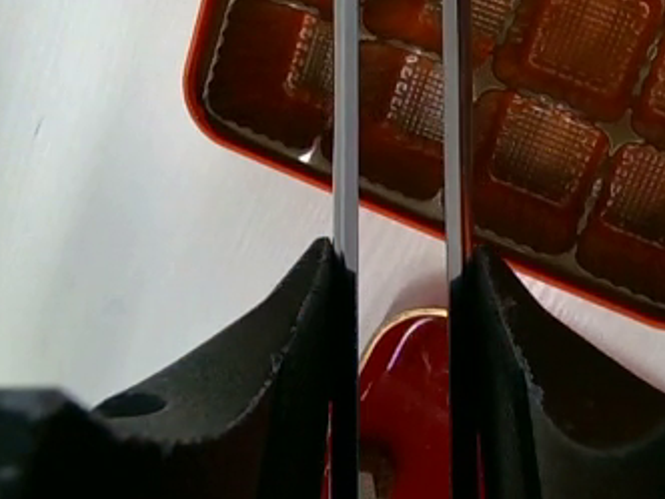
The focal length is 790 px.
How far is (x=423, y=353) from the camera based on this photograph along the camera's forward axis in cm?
30.4

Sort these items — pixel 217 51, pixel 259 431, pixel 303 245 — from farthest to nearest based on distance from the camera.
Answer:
pixel 303 245 > pixel 217 51 > pixel 259 431

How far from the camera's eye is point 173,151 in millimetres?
327

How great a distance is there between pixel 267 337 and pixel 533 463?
0.045 m

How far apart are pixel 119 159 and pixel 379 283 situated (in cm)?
12.3

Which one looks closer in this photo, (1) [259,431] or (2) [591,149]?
(1) [259,431]

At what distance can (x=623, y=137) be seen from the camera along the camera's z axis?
0.254 metres

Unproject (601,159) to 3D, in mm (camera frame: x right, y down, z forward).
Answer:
(92, -31, 259)

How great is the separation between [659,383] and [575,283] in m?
0.082

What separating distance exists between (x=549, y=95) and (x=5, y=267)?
10.17 inches

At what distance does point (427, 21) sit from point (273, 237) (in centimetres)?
10.9

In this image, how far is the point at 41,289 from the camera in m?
0.372

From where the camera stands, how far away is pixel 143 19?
1.037ft

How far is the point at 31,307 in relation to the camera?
1.237 feet

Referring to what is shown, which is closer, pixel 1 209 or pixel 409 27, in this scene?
pixel 409 27

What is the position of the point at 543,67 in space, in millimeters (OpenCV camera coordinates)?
(72, -62, 257)

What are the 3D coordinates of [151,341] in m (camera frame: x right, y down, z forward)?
(-0.078, 0.039, 0.357)

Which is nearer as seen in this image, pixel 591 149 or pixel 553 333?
pixel 553 333

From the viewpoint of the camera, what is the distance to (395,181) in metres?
0.249

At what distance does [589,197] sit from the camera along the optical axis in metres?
0.263

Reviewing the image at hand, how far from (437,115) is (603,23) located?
64 millimetres

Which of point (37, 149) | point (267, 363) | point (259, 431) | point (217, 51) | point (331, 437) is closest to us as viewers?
point (259, 431)

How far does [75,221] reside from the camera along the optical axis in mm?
355
